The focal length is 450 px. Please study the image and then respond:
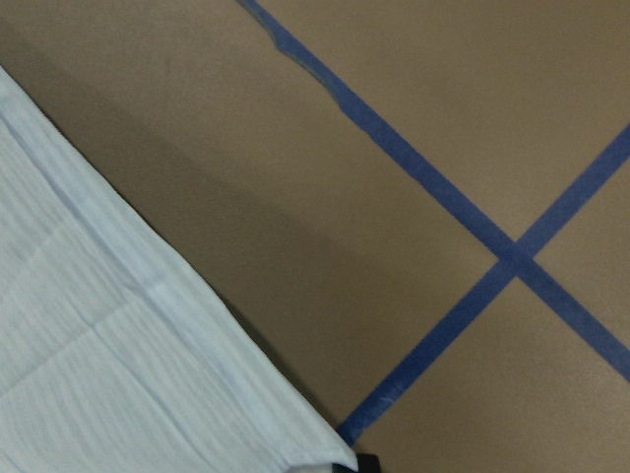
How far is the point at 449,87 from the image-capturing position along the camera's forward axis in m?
0.20

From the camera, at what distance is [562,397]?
19.4cm

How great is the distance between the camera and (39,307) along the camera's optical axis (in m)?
0.20

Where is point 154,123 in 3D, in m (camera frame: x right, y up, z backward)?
(-0.075, 0.051, -0.209)

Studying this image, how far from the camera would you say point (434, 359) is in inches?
7.79

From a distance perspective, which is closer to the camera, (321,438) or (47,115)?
(321,438)

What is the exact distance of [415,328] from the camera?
19.9cm

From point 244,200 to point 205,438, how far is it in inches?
4.14

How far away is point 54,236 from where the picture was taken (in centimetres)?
20.6

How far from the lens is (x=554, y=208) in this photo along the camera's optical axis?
7.76 inches

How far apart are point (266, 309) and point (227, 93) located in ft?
0.33

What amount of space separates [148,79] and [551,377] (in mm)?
223

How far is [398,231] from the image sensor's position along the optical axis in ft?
0.66

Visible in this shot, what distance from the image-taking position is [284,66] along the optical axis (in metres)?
0.21

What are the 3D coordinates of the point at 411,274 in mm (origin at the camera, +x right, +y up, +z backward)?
(42, -17, -200)

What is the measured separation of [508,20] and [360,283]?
0.13 metres

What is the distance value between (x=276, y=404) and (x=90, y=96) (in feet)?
0.54

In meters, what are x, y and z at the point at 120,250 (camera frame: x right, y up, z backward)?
(-0.087, -0.007, -0.203)

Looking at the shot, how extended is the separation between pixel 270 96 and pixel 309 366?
0.12 m
